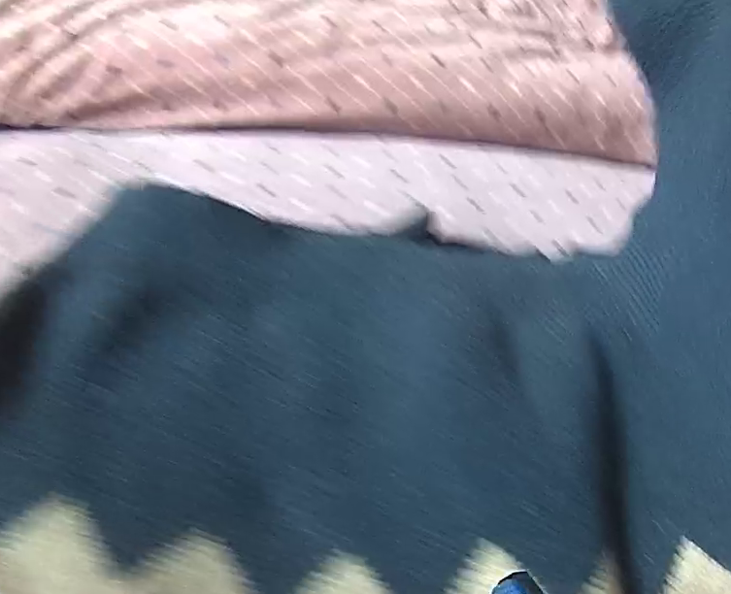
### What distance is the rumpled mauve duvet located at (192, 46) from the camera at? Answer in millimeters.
527 millimeters

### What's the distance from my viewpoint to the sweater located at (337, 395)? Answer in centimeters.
22.6 centimeters

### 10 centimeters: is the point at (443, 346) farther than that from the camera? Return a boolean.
True

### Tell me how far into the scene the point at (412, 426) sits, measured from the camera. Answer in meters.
0.215 meters

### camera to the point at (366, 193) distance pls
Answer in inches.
17.8 inches

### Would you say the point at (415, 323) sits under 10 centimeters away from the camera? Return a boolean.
False

